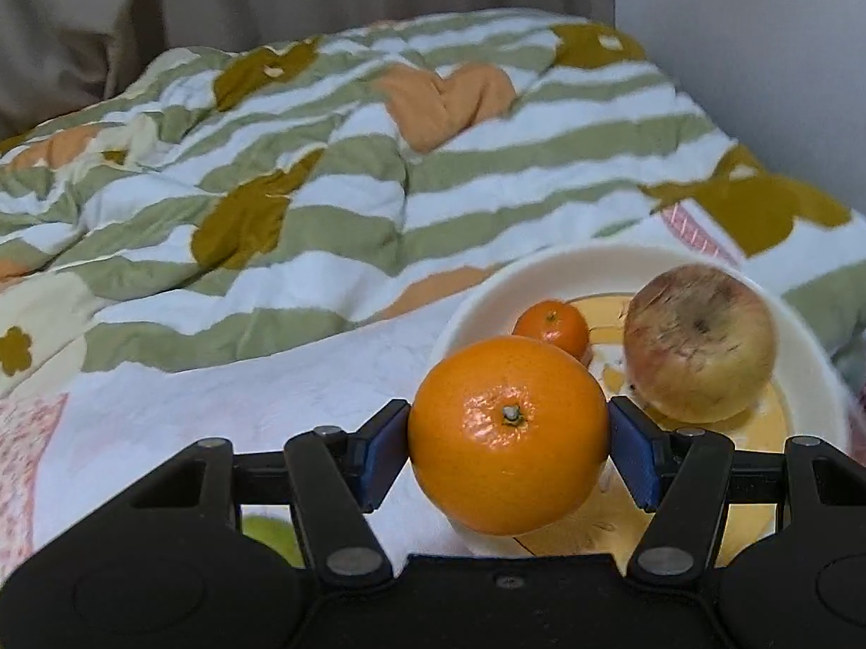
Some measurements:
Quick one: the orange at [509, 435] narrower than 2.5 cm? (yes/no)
no

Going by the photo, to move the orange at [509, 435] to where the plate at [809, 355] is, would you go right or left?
right

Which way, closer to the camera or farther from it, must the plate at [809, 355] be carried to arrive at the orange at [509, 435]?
closer

